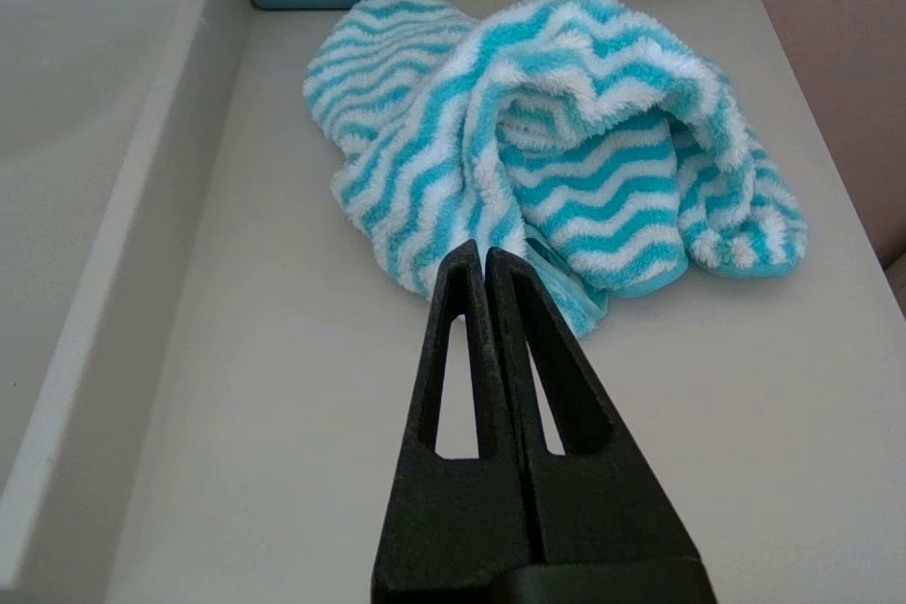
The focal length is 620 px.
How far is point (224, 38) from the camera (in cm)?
37.6
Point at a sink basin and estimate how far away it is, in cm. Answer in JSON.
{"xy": [28, 71], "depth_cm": 38.4}
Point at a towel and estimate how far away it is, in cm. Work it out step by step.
Position in the image: (541, 134)
Edge pixels: (508, 8), (602, 316)
Span in the image = √((602 - 508)² + (316 - 8)²) = 322 px
True span ≈ 14.4 cm
Depth = focal length · true span / span in the image = 620 · 14.4 / 322 = 27.7 cm
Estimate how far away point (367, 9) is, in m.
0.36
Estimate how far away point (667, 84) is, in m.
0.24
